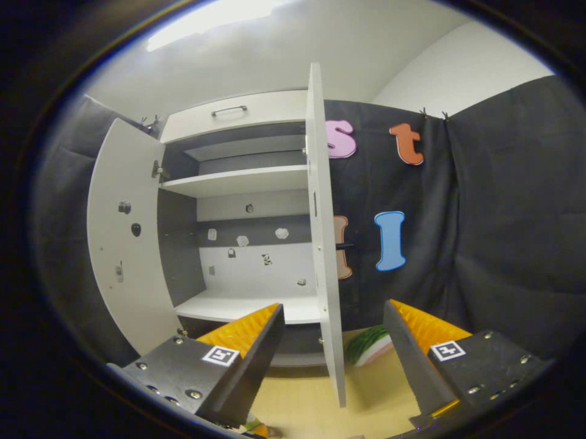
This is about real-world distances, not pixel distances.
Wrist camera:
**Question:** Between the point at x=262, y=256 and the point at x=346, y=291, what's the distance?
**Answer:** 0.425 metres

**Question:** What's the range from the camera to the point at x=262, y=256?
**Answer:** 0.779 metres

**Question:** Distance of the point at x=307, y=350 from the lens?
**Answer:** 0.493 metres

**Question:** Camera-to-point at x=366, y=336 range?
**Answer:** 0.645 metres

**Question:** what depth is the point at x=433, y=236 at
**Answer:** 0.771 metres

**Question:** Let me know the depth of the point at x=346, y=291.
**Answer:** 0.826 metres

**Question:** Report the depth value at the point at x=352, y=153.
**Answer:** 0.817 metres

